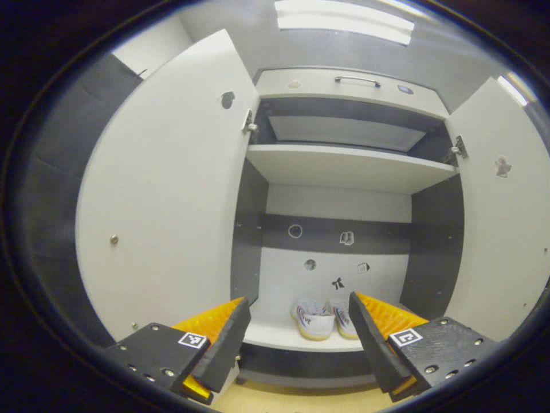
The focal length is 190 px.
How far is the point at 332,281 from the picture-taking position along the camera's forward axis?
21.47 inches

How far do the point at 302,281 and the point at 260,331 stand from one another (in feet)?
0.850

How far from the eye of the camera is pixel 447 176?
29.9 centimetres

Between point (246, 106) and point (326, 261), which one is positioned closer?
point (246, 106)

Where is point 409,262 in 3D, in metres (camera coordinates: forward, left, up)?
(0.479, -0.460, -0.223)

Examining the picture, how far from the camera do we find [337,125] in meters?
0.491

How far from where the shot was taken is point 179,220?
0.669ft

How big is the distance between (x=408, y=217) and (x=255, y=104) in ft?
2.130

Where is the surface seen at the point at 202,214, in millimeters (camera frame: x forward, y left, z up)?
(254, 107, -13)

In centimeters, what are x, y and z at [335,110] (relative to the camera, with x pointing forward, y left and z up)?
(41.8, -15.6, 29.9)

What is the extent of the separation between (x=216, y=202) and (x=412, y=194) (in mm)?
628

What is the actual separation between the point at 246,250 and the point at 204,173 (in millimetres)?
265

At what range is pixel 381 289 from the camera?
509 mm

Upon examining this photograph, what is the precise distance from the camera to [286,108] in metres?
0.440

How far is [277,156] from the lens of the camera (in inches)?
15.51

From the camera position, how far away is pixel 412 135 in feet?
1.399

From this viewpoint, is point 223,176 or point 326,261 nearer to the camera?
point 223,176

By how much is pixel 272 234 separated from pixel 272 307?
276 mm

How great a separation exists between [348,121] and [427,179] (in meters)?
0.296

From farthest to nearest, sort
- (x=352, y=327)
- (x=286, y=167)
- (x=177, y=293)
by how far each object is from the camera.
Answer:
1. (x=286, y=167)
2. (x=352, y=327)
3. (x=177, y=293)

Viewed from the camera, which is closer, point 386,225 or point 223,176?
point 223,176

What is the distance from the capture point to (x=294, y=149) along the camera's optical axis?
1.163ft

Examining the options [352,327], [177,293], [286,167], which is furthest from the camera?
[286,167]
